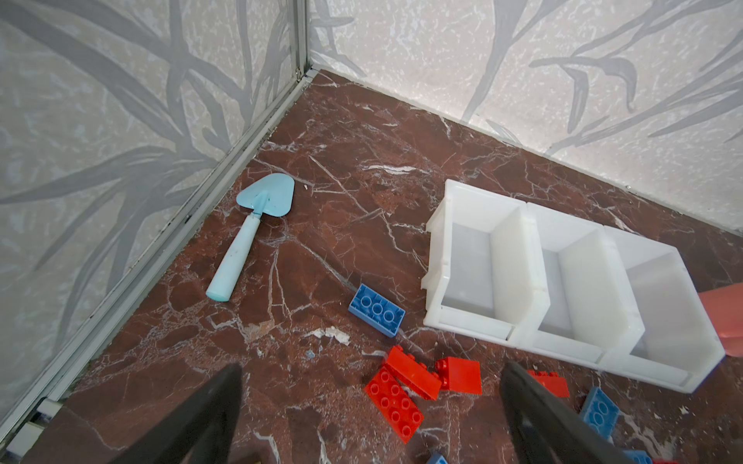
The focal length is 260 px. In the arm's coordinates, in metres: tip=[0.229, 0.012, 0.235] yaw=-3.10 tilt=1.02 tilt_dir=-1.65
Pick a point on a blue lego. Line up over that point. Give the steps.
Blue lego: pixel (383, 314)
Going straight down, the gripper lands at: (326, 395)
Gap right in the picture ≈ 0.061 m
Gap up in the picture ≈ 0.079 m
Picture right, in the arm's axes = (cos(yaw), sin(yaw)) = (cos(-3.10), sin(-3.10)) = (-0.999, -0.042)
Picture up, in the arm's axes = (-sin(yaw), cos(yaw)) = (0.042, -0.999)
Move = gap right × picture right + gap up × picture up = 0.061 × (-0.999, -0.042) + 0.079 × (0.042, -0.999) = (-0.058, -0.081) m
Target = tip + move = (0.229, 0.012) + (-0.058, -0.081) = (0.171, -0.069) m
Distance to move = √((-0.058)² + (-0.081)²) = 0.100 m
Lined up to begin with (within 0.02 m)? 0.100 ≥ 0.02, so no
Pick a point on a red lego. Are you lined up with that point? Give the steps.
Red lego: pixel (390, 398)
Going straight down, the gripper lands at: (326, 395)
Gap right in the picture ≈ 0.068 m
Gap up in the picture ≈ -0.004 m
Picture right, in the arm's axes = (cos(yaw), sin(yaw)) = (cos(-3.10), sin(-3.10)) = (-0.999, -0.042)
Picture up, in the arm's axes = (-sin(yaw), cos(yaw)) = (0.042, -0.999)
Move = gap right × picture right + gap up × picture up = 0.068 × (-0.999, -0.042) + (-0.004) × (0.042, -0.999) = (-0.068, 0.001) m
Target = tip + move = (0.229, 0.012) + (-0.068, 0.001) = (0.161, 0.013) m
Distance to move = √((-0.068)² + 0.001²) = 0.068 m
Lined up (within 0.02 m)? 0.068 ≥ 0.02, so no
